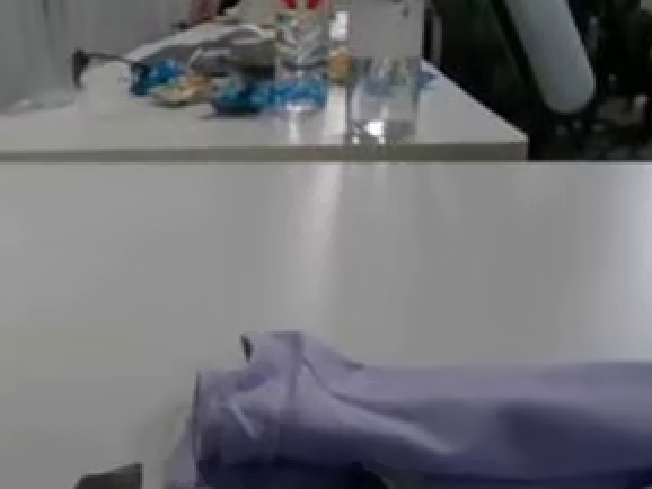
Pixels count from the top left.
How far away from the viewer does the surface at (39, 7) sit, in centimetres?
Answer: Approx. 88.8 cm
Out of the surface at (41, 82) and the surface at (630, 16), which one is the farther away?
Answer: The surface at (630, 16)
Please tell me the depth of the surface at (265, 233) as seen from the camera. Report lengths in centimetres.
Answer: Approx. 45.6 cm
